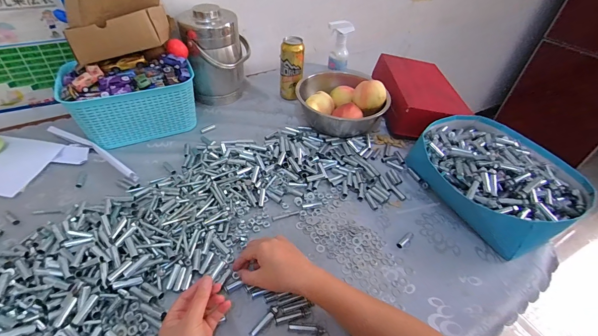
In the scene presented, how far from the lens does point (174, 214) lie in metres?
0.51

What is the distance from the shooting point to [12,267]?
1.446 feet

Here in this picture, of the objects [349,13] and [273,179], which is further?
[349,13]

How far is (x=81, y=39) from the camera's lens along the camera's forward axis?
58.4cm

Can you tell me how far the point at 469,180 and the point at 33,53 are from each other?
39.25 inches

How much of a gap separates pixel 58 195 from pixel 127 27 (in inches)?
14.72

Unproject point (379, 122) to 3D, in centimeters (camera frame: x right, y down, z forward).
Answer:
(22.2, -12.7, 81.8)

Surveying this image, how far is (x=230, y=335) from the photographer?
42.4cm

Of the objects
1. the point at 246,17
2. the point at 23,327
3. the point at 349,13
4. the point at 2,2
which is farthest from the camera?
the point at 349,13

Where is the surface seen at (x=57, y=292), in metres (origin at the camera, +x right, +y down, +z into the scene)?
(-0.352, 0.181, 0.418)

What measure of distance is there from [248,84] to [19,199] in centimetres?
61.9

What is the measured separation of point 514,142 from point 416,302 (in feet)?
1.40

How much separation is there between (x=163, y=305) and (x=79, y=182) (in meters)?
0.35

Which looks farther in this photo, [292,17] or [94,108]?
[292,17]

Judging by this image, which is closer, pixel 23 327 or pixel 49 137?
pixel 23 327

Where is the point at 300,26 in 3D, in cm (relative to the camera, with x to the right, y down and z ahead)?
(0.2, -50.2, 103.2)

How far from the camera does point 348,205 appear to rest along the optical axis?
1.994 ft

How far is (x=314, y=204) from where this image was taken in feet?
1.94

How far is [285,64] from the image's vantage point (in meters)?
0.80

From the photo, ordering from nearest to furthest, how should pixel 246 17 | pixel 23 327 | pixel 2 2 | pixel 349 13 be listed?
pixel 23 327, pixel 2 2, pixel 246 17, pixel 349 13

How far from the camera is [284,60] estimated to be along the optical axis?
31.45 inches

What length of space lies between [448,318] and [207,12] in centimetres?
80.3

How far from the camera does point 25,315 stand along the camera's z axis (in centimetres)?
38.7
